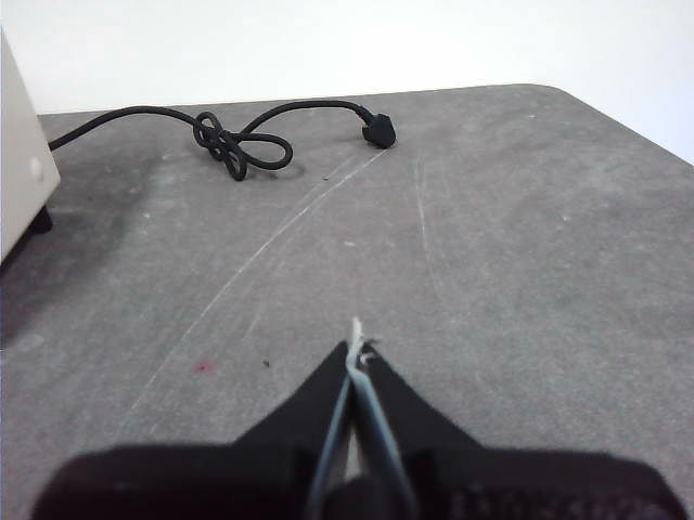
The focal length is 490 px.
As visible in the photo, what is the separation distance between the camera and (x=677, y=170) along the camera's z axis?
1.610ft

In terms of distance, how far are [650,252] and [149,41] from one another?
0.64m

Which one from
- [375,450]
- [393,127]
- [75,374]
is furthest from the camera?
[393,127]

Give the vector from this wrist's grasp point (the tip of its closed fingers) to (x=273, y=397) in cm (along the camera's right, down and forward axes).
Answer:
(-4.4, 4.9, 13.2)

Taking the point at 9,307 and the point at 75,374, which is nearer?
the point at 75,374

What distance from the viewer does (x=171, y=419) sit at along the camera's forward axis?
254 millimetres

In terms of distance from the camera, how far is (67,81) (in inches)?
26.49

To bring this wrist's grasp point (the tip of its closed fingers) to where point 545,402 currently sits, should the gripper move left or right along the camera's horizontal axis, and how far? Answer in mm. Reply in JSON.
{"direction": "right", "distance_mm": 101}

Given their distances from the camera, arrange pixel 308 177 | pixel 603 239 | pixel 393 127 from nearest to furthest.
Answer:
pixel 603 239 → pixel 308 177 → pixel 393 127

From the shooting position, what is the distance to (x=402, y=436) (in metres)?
0.08

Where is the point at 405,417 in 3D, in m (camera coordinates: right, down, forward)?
(0.009, 0.029, 0.088)

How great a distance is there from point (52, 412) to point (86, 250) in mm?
165

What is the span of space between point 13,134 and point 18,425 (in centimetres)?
21.2

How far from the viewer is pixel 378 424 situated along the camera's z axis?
8.9 cm

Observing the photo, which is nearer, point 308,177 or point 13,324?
point 13,324

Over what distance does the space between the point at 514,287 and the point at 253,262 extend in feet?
0.63

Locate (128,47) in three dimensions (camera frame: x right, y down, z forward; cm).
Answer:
(-30.4, -28.4, 65.8)

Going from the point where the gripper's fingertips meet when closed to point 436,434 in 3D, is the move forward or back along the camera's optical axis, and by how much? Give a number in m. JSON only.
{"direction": "back", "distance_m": 0.052}

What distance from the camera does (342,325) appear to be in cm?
31.1

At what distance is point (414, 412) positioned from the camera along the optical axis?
9.0 cm

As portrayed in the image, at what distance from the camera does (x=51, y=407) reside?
10.31 inches

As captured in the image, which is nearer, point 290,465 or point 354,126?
point 290,465

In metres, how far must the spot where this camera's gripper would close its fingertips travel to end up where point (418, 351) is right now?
0.16

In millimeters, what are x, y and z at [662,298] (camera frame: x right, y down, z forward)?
(204, 27, 327)

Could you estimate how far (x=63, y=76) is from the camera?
66.7cm

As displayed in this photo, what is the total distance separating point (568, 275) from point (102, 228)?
1.232 feet

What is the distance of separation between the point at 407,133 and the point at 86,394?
446mm
